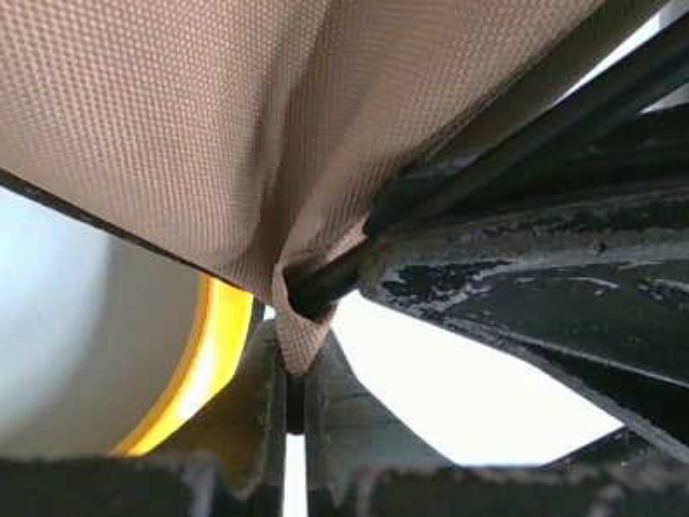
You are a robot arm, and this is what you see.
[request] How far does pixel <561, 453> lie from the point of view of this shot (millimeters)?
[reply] I'd estimate 401 mm.
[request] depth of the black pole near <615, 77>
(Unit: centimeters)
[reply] That's 7.8 cm.
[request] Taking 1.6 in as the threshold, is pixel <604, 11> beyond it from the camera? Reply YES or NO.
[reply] YES
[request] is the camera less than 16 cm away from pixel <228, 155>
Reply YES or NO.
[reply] YES
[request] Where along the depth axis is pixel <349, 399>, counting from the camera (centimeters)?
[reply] Estimated at 9.8 cm.
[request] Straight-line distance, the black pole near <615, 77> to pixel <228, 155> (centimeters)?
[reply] It comes to 5.8 cm.
